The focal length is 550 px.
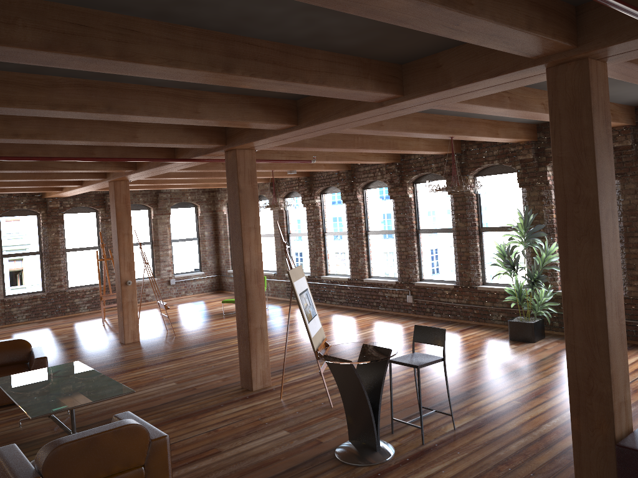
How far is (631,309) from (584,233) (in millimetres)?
5257

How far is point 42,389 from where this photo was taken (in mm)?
5748

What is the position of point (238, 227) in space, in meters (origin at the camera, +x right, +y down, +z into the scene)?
(-1.02, 0.18, 7.03)

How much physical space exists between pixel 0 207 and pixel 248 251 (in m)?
9.33

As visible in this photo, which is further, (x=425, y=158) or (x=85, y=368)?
(x=425, y=158)

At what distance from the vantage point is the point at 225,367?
8.23 metres

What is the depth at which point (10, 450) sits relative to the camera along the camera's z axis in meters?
4.15

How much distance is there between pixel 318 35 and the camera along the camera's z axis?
3.74 meters

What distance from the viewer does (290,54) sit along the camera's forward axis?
3895 mm

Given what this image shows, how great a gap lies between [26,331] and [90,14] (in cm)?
1154

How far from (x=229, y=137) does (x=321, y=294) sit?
285 inches

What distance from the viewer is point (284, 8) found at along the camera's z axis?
321 cm

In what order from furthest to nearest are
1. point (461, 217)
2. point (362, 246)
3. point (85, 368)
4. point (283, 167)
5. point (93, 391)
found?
1. point (362, 246)
2. point (283, 167)
3. point (461, 217)
4. point (85, 368)
5. point (93, 391)

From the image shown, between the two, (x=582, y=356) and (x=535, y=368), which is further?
(x=535, y=368)

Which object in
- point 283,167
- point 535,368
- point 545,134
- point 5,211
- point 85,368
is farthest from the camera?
point 5,211

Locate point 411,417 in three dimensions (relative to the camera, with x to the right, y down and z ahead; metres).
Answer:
(0.96, 2.13, 5.76)

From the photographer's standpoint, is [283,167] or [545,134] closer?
[545,134]

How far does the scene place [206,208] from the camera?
667 inches

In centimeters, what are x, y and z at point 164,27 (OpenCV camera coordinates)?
(-92, -111, 329)

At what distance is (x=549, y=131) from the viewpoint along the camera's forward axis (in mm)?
8737

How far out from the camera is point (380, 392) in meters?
4.90

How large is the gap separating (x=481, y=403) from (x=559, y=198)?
312cm

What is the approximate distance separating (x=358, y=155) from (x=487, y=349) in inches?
165
